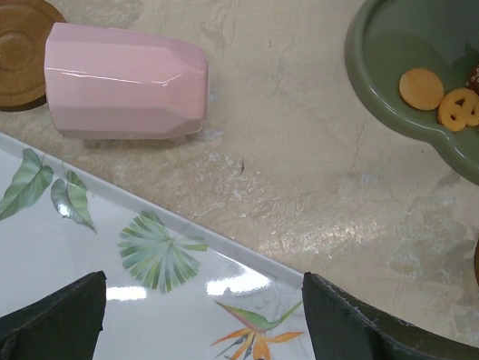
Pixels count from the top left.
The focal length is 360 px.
Within the frame, could more equal-width items be lined up side by side to the left of the pink faceted cup seen at (x=119, y=84) than to its right?
No.
If the pink faceted cup seen at (x=119, y=84) gets towed away from the middle of the image, which side goes first, right or left?
Left.
